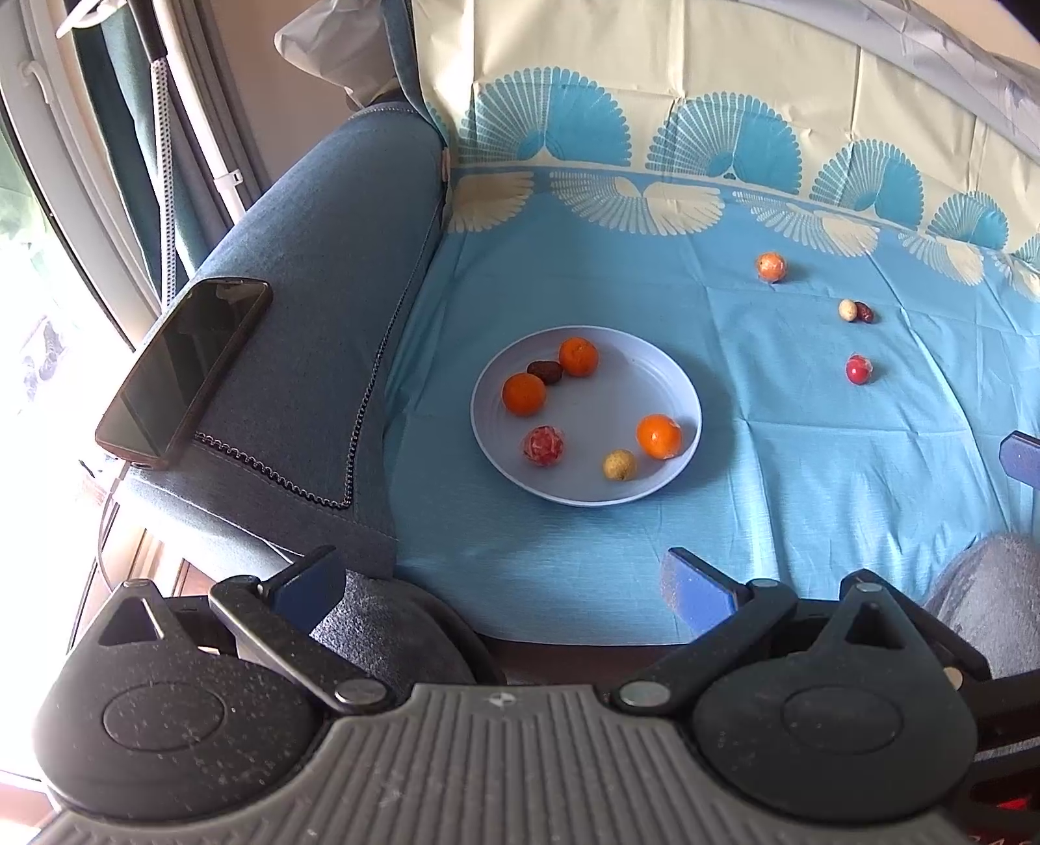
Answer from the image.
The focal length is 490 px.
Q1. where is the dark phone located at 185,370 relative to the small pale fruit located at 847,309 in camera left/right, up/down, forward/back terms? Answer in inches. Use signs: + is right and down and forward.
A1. [-25.1, 4.5, -8.3]

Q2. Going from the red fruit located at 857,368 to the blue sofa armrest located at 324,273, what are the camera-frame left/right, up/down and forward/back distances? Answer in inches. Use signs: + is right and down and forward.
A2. [-21.1, -2.6, -1.6]

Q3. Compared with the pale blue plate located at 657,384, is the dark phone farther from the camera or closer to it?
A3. closer

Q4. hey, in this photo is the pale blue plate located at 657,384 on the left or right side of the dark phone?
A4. right

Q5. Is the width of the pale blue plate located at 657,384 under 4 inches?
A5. No

